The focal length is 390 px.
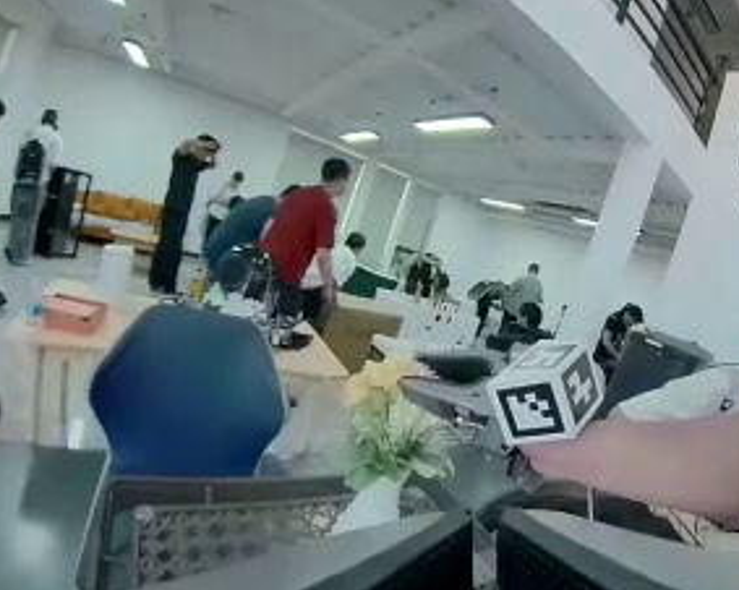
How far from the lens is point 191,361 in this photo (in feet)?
3.08

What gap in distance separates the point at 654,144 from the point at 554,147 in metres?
1.49

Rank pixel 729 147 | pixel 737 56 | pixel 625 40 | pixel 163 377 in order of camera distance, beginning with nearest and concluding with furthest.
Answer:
pixel 163 377
pixel 625 40
pixel 729 147
pixel 737 56

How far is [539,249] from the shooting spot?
17.175ft

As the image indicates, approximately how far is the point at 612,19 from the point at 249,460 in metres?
2.82

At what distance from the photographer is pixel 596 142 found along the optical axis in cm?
324.5

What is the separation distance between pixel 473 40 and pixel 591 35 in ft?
3.08

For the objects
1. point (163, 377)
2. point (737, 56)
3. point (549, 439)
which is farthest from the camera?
point (737, 56)

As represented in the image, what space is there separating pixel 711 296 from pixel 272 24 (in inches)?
178.59

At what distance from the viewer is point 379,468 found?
17.95 inches

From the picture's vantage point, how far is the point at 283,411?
0.97 metres

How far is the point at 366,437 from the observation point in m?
0.45

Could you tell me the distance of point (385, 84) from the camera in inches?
159.85

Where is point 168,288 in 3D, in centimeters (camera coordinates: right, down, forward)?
(-213.6, -8.3, 420.6)

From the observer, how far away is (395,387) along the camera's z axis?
43.7 cm

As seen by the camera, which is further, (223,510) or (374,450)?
(223,510)

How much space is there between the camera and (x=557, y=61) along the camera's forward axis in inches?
73.93

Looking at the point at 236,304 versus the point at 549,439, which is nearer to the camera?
the point at 549,439

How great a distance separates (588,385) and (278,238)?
8.909ft

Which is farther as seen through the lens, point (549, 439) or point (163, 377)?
point (163, 377)

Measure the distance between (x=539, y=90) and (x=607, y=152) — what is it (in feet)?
3.18

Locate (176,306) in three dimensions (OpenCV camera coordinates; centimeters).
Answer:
(-46.6, 2.4, 95.7)

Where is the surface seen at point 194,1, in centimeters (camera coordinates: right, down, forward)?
(-175.8, -268.1, 326.9)
